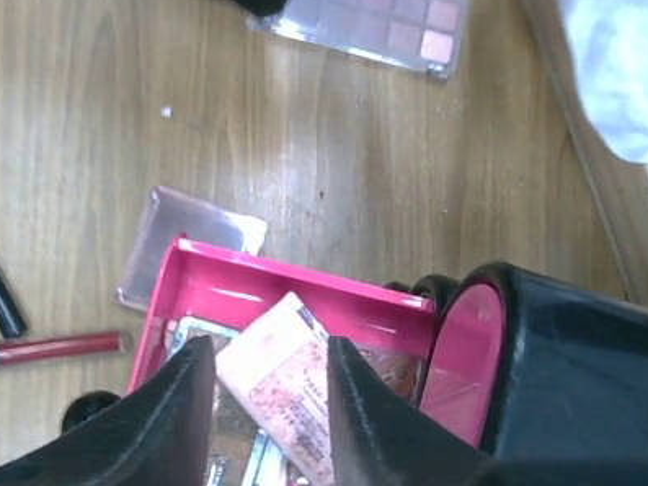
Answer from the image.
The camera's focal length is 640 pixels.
What depth would a depth sensor at the camera report for the point at 430,211?
Answer: 39 centimeters, roughly.
What's the length of the vector from the point at 301,426 to the point at 31,216?
Answer: That's roughly 19 centimeters.
What distance separates the point at 624,26 from the camera?
Answer: Its depth is about 22 centimeters.
Which is the far one, the point at 288,429 or the point at 31,216?
Answer: The point at 31,216.
In this photo, does the point at 443,2 lie less than 29 centimeters from the point the shot was taken from? Write 1 for yes and 0 for no.
Answer: 0
Is the point at 301,426 in excess of 36 centimeters from the lens? Write 1 for yes and 0 for no.
Answer: 0
what depth is the point at 119,74 at
Answer: Depth: 36 centimeters.
Roughly how far is the point at 443,2 from the point at 430,211 in the actual scene?
Answer: I'd say 13 centimeters.
